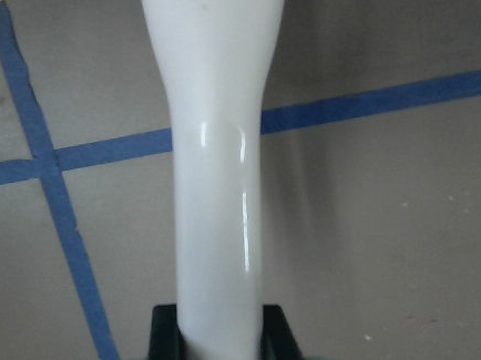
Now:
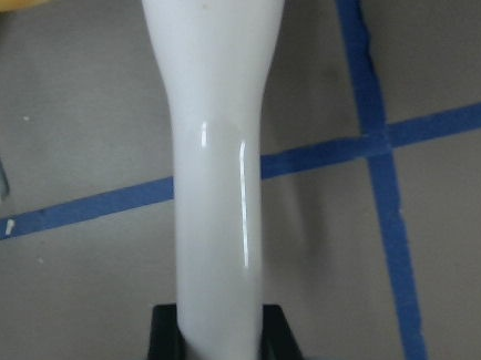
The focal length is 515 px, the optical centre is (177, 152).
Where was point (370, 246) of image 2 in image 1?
[55, 255]
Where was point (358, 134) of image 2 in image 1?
[29, 155]
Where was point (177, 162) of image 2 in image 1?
moved
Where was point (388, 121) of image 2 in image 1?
[53, 144]
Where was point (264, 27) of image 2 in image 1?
moved
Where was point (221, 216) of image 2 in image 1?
moved
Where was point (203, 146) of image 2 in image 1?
moved
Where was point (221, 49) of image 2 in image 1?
moved
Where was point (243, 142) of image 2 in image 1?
moved
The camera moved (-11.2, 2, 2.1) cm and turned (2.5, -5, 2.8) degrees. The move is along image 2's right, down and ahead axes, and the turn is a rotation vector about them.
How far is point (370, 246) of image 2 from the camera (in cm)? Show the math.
Same point in image 1: (55, 255)
Lens distortion: small
Without the rotation = (55, 255) rotated by (-2.5, 5, -2.8) degrees = (106, 281)
Shift in x = 106 − 370 = -264 px
Pixels from centre = 106 − 177 = -71 px
Depth = (focal length × move right − pixels from centre × move ahead) ÷ shift = (515 × (-11.2) − (-71) × 2.1) ÷ (-264) = (-5768 − (-149.1)) ÷ (-264) = -5618.9 ÷ (-264) = 21.3 cm
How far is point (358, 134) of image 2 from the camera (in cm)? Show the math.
Same point in image 1: (29, 155)
Lens distortion: small
Without the rotation = (29, 155) rotated by (-2.5, 5, -2.8) degrees = (77, 183)
Shift in x = 77 − 358 = -281 px
Pixels from centre = 77 − 177 = -100 px
Depth = (focal length × move right − pixels from centre × move ahead) ÷ shift = (515 × (-11.2) − (-100) × 2.1) ÷ (-281) = (-5768 − (-210)) ÷ (-281) = -5558 ÷ (-281) = 19.8 cm
